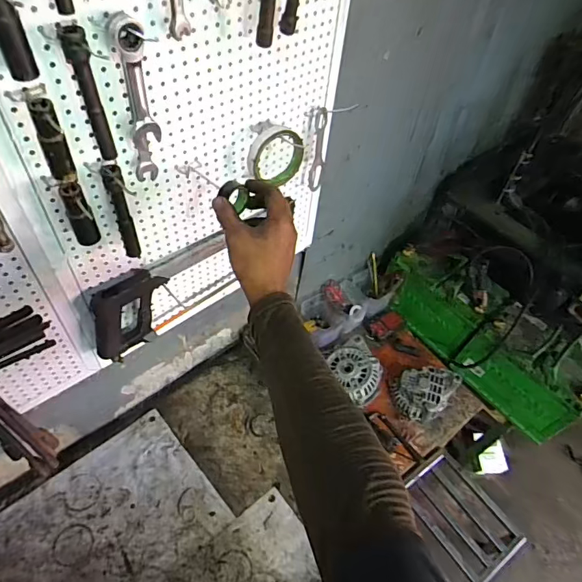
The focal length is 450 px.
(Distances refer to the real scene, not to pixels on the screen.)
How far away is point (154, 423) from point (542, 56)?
1.410m

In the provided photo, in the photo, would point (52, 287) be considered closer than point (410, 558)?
No

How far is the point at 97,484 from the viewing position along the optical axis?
919mm

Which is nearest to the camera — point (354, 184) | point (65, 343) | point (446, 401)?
point (65, 343)

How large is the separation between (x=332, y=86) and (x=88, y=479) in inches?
34.69

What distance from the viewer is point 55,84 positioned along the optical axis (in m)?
0.452

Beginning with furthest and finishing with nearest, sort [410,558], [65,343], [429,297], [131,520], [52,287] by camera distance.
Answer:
1. [429,297]
2. [131,520]
3. [65,343]
4. [52,287]
5. [410,558]

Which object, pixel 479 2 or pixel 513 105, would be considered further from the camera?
pixel 513 105

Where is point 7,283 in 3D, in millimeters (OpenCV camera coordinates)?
(-350, -9, 560)

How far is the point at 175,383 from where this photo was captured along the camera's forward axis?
109.1 centimetres

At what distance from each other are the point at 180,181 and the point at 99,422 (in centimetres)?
61.8

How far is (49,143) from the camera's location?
431mm

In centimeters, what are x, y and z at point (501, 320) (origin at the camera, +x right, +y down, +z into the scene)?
(54.2, 7.6, 116.7)

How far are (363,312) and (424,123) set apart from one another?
0.516 meters

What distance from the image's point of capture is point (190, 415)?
102.5cm

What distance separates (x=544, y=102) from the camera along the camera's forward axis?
139.7cm

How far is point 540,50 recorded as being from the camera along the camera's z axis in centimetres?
125.0

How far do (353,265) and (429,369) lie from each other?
357 mm

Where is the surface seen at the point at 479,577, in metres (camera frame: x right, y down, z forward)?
(0.494, 0.750, 1.189)

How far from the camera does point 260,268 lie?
47.4cm

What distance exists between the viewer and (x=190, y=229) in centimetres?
71.5

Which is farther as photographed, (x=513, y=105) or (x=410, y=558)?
(x=513, y=105)

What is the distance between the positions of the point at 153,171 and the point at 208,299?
13.58 inches
